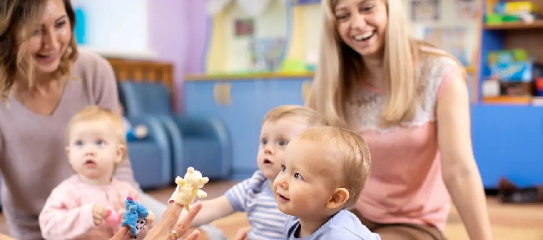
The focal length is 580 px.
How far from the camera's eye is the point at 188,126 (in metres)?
4.92

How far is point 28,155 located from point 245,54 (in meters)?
3.85

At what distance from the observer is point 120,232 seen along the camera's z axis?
1.15 m

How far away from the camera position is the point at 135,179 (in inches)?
159

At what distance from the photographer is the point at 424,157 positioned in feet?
5.40

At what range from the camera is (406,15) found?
1.72 meters

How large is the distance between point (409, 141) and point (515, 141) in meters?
2.62

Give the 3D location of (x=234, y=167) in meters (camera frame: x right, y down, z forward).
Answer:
(-0.32, 0.40, 4.95)

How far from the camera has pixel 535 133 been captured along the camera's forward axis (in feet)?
12.6

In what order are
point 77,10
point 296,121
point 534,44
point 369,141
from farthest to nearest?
point 77,10 > point 534,44 > point 369,141 > point 296,121

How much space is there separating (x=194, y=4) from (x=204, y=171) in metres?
1.82

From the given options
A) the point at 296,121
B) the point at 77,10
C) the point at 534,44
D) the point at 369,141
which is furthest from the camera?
the point at 77,10

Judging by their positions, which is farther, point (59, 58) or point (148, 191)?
point (148, 191)

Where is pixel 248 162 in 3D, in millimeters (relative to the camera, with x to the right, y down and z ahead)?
(-189, 352, 4867)

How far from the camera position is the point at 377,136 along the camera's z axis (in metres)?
1.67

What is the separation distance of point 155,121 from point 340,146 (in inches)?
135

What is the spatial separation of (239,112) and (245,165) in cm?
45

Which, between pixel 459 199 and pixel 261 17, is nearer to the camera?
pixel 459 199

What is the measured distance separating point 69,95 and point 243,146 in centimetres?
316

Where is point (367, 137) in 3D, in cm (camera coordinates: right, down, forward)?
(27, 5, 168)

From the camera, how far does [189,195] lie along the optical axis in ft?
3.82

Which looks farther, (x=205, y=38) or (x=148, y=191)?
(x=205, y=38)

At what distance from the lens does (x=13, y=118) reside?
1698 millimetres
